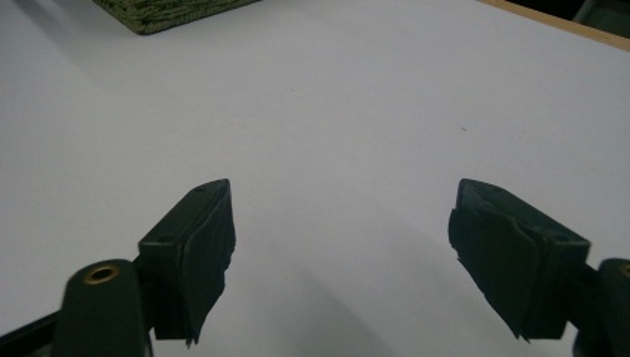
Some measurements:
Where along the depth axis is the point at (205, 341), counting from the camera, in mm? About 124 mm
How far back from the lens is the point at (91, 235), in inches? About 5.9 in
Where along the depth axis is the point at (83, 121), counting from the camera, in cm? About 20.3 cm
